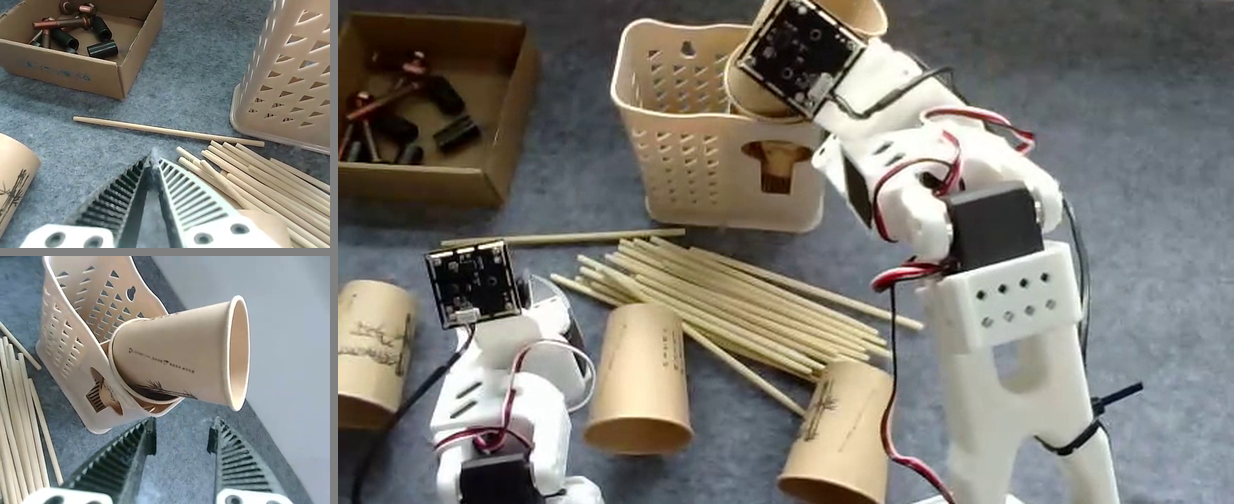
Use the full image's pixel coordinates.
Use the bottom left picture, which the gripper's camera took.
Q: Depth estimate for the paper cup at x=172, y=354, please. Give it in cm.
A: I'd say 13.7 centimetres.
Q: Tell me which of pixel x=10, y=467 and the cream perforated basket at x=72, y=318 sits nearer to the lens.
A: The cream perforated basket at x=72, y=318, it seems.
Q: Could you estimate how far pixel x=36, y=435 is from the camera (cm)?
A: 26.0 centimetres.
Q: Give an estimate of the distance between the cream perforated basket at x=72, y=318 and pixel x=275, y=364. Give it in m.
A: My estimate is 0.343 metres.
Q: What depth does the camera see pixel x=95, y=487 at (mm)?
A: It's 78 millimetres away.
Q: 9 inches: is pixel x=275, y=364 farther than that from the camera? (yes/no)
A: yes
